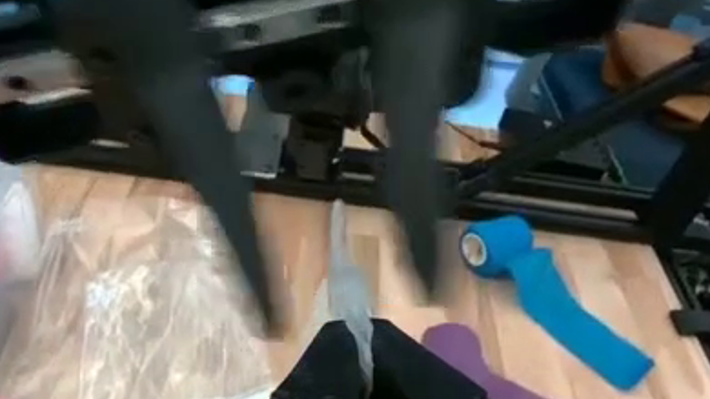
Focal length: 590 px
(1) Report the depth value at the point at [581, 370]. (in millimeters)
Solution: About 500 mm
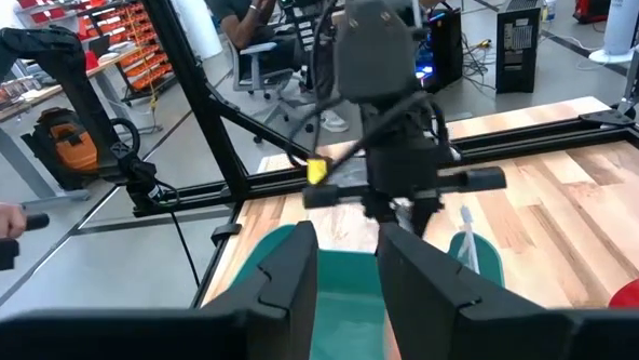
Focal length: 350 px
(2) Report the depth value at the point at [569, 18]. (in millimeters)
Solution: About 3498 mm
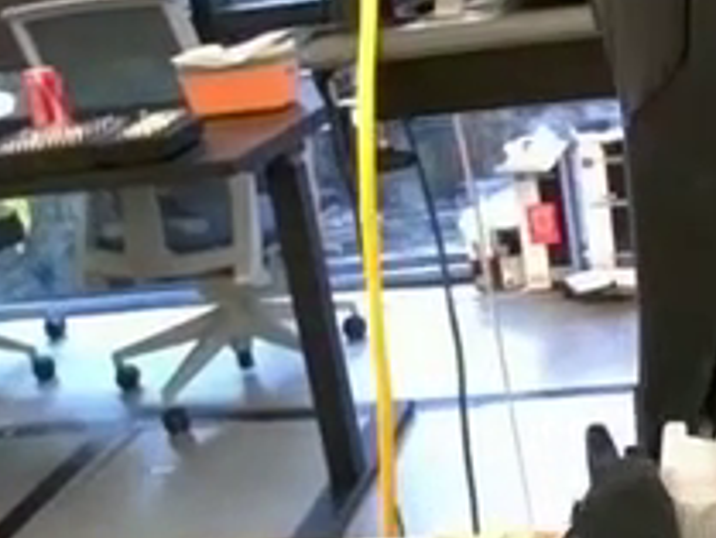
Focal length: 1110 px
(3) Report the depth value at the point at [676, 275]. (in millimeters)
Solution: About 102 mm
